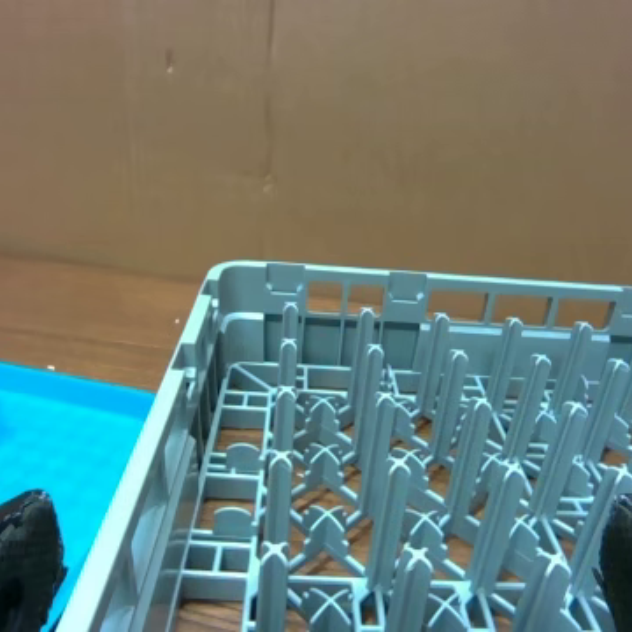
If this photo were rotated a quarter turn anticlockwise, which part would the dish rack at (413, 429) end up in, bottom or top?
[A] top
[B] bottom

A

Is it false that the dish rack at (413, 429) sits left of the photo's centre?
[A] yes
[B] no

A

